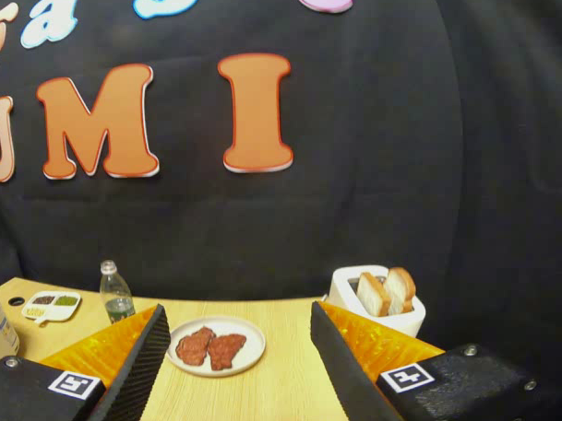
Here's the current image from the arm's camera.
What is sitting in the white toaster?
Two slices of bread are standing in the white toaster.
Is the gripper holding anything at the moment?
No, the gripper is open and isn't holding anything.
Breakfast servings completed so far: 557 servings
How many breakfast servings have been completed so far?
557 servings
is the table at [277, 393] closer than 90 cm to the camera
Yes.
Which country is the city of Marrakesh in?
Marrakesh is in Morocco.
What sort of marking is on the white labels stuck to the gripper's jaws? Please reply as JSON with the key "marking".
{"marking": "black and white square marker pattern"}
